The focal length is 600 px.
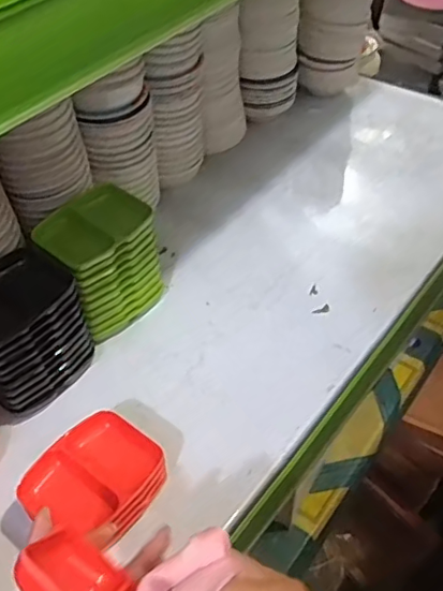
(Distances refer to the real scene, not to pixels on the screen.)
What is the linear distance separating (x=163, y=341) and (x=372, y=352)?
201 millimetres

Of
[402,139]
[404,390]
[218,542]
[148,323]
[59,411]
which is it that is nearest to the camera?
[218,542]

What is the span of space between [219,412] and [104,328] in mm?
137

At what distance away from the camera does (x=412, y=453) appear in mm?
848

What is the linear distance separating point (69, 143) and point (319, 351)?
0.303m

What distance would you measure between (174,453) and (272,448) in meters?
0.084

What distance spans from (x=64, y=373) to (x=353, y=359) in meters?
0.266

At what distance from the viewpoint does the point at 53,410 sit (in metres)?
0.532

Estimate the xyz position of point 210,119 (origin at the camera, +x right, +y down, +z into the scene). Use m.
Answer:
(-0.014, -0.212, 0.749)

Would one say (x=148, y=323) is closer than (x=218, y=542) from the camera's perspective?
No

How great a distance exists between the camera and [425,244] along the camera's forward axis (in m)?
0.672

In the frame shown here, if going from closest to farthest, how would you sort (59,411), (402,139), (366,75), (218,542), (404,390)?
(218,542) → (59,411) → (404,390) → (402,139) → (366,75)

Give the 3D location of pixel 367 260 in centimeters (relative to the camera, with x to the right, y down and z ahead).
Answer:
(15.7, -3.7, 66.5)

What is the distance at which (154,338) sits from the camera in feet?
1.920

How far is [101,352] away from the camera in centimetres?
57.8

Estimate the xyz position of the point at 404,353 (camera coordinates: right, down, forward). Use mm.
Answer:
(223, 71, 741)

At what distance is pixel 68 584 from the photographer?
31.8 centimetres

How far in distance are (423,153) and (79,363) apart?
0.515m

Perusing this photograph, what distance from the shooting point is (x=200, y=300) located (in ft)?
2.046

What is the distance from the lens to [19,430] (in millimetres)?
524

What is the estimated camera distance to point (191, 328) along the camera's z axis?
594mm

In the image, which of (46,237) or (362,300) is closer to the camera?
(46,237)

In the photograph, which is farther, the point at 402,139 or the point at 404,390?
the point at 402,139
